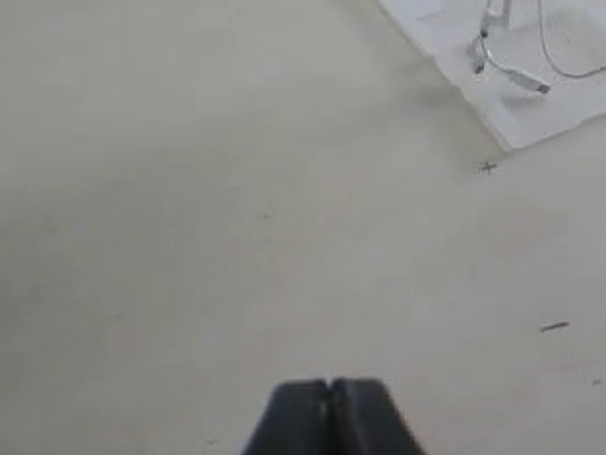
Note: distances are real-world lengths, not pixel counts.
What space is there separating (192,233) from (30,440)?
131mm

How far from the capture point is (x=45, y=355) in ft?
1.491

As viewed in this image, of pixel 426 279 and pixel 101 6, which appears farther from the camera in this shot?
pixel 101 6

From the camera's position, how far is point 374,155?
1.715 feet

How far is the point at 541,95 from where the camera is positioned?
54.5 centimetres

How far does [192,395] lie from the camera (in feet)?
1.418

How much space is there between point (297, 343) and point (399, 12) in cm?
25.9

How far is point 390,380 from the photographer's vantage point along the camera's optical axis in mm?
428

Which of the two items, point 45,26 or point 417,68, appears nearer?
point 417,68

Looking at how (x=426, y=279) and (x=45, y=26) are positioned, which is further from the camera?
(x=45, y=26)

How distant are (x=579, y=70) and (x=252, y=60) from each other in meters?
0.197

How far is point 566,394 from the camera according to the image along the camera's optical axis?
416mm

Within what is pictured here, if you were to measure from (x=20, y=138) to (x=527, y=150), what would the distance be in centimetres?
29.0

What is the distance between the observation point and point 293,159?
1.730 ft

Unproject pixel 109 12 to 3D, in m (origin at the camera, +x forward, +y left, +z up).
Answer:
(0.633, 0.129, 0.143)

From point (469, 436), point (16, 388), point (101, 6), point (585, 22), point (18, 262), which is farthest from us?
point (101, 6)

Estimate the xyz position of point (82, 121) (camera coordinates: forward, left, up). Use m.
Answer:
(0.563, 0.130, 0.063)

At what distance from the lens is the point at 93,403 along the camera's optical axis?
434 millimetres

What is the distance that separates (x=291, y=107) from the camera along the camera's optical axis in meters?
0.555

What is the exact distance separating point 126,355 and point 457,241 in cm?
17.1

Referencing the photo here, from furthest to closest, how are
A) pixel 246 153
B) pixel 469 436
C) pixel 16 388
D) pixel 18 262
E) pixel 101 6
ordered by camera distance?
pixel 101 6 > pixel 246 153 > pixel 18 262 > pixel 16 388 > pixel 469 436

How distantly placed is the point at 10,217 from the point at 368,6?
0.262m

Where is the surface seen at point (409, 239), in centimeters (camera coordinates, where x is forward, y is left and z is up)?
(48.1, -5.4, -0.6)
